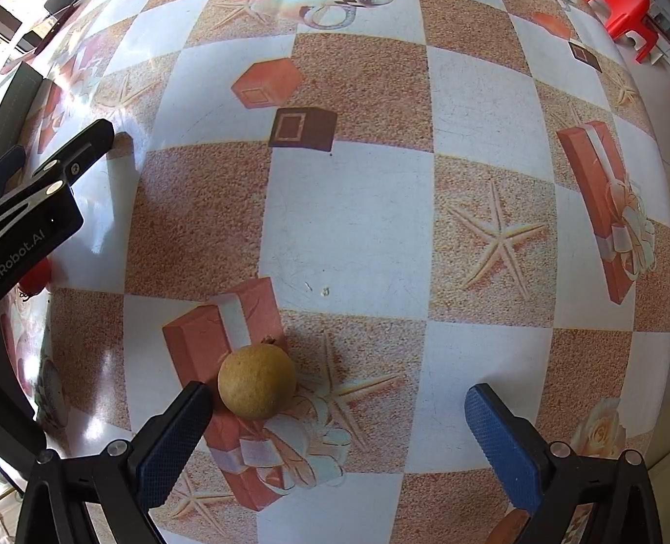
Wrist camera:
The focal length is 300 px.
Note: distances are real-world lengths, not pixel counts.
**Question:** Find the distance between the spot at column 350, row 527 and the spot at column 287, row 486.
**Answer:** About 43 mm, straight-line.

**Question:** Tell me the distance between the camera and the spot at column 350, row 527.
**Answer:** Its depth is about 116 mm.

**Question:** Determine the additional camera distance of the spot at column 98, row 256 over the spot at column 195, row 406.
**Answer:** My estimate is 28 mm.

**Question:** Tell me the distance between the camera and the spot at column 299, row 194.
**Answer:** Estimated at 127 mm.

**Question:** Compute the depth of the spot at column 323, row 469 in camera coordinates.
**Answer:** 119 mm, roughly.

